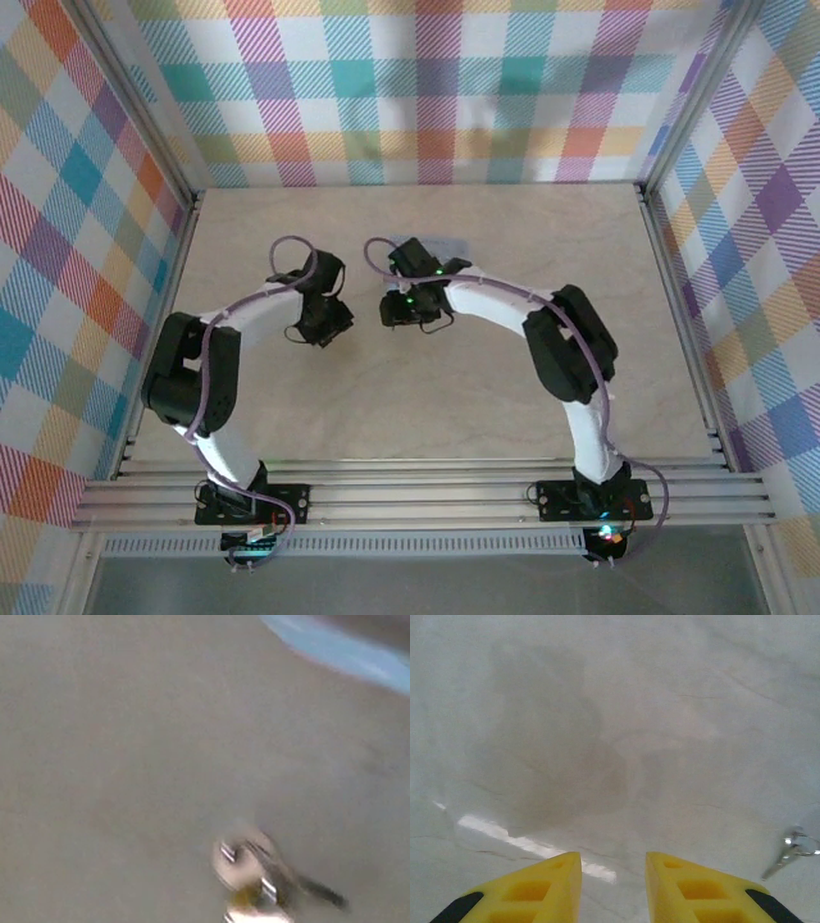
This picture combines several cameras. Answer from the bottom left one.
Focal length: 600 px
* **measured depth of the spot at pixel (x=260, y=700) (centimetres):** 13
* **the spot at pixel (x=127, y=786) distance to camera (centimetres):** 14
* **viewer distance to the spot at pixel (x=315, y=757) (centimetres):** 13
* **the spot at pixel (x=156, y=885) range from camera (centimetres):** 14
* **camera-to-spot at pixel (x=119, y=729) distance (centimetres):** 14
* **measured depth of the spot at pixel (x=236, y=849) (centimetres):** 13
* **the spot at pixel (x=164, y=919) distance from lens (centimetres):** 14
